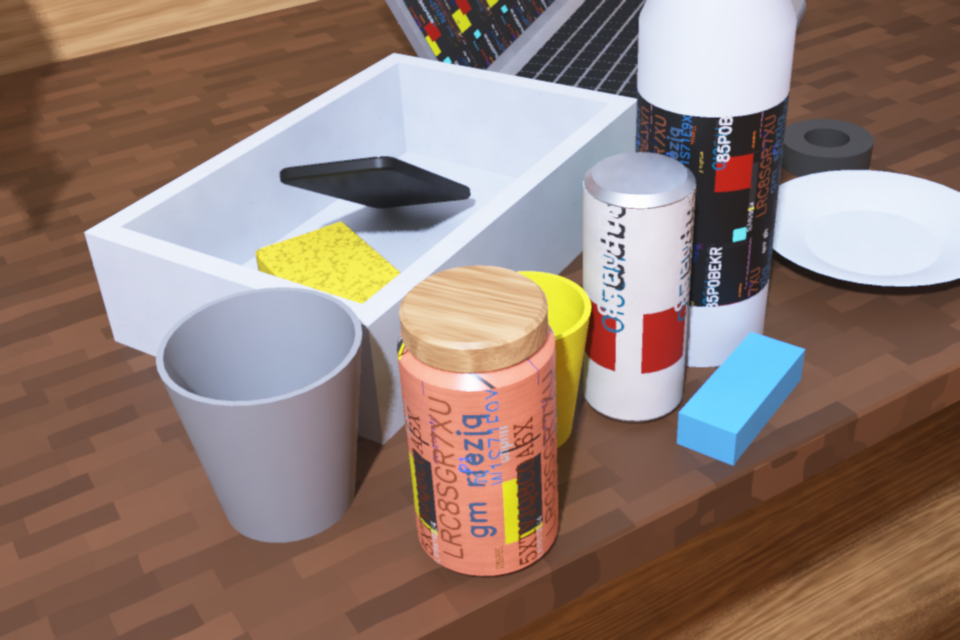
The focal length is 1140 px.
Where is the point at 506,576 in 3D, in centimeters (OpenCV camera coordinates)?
(1.2, 11.5, 51.1)

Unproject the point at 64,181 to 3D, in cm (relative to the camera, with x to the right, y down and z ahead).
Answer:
(-31.7, -10.6, 86.7)

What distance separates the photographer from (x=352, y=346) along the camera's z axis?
1.653 ft

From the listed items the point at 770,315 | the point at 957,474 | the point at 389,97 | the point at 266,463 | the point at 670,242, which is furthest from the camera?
the point at 957,474

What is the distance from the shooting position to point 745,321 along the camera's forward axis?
623mm

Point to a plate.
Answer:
[870,227]

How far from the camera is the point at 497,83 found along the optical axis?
0.794 meters

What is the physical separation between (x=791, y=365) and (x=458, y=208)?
0.284 meters

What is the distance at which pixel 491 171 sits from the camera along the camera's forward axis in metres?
0.837

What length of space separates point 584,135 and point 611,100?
0.057 meters

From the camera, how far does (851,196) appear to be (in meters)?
0.766

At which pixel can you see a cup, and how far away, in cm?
(281,440), 49.0 cm

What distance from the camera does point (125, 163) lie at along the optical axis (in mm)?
888

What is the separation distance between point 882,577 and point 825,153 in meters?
0.775

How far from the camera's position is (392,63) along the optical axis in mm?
831

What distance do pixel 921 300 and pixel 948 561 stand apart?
85.6cm

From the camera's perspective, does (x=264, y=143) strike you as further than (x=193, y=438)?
Yes

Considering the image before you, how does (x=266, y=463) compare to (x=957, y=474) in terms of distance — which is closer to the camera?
(x=266, y=463)

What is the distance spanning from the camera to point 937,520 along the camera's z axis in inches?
57.73
